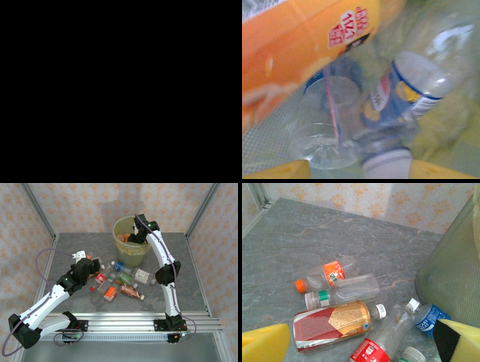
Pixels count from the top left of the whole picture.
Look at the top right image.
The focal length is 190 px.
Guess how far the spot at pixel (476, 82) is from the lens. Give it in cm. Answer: 24.8
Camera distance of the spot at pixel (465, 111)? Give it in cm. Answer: 25.2
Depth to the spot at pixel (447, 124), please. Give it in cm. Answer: 25.7
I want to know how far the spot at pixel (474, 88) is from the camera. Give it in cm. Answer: 24.9
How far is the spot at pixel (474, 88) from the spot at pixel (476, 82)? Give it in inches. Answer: 0.3
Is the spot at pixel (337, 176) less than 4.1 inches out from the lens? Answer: No.
